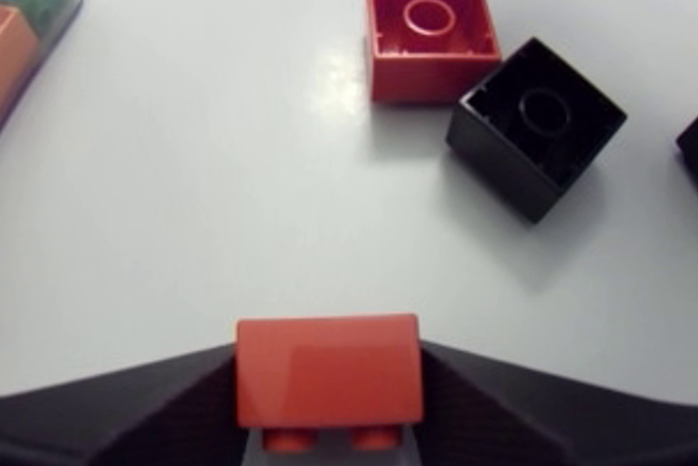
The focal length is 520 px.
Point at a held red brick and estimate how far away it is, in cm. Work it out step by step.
Pixel: (325, 372)
Opposite edges: (235, 387), (423, 381)
Apparent size = sqrt((423 - 235)**2 + (387 - 381)**2) = 188 px
Physical size ~ 3.2 cm
Distance = focal length * physical size / apparent size = 520 * 3.2 / 188 = 8.9 cm
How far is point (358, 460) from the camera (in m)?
0.107
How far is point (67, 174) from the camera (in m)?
0.136
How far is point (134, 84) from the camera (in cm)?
14.6
